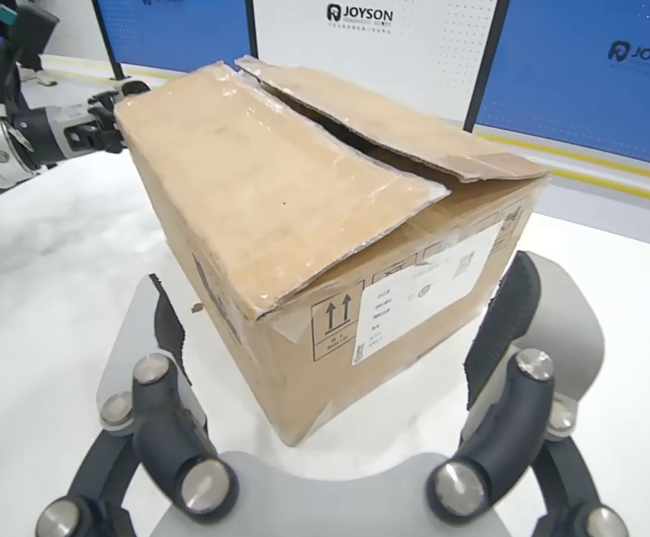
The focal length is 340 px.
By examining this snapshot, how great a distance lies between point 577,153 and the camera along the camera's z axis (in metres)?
1.814

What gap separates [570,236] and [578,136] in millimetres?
1875

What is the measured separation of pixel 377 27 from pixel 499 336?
7.542 feet

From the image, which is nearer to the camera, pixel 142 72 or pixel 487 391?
pixel 487 391

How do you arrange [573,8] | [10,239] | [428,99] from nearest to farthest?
1. [10,239]
2. [573,8]
3. [428,99]

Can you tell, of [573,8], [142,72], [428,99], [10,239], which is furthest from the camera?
[142,72]

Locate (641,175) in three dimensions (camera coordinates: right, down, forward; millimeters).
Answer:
(1785, -503, 1705)

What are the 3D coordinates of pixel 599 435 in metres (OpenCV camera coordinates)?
(0.224, 0.138, 0.270)

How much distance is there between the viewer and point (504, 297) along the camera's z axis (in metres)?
0.095

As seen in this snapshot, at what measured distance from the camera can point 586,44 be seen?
1477 mm

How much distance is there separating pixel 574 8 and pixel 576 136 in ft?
2.195

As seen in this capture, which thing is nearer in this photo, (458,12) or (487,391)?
(487,391)

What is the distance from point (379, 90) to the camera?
84.00 inches

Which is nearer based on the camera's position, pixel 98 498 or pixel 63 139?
pixel 98 498

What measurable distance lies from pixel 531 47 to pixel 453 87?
460 mm

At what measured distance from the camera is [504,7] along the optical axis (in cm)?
154.7

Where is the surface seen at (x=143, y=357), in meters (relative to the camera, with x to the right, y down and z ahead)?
(-0.044, 0.022, 0.089)

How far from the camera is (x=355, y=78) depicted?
213.0 centimetres

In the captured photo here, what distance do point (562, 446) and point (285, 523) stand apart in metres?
0.064

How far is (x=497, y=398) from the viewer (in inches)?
2.95

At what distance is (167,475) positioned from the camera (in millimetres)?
67

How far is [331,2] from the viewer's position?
1.861 metres

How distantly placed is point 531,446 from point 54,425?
34.6cm
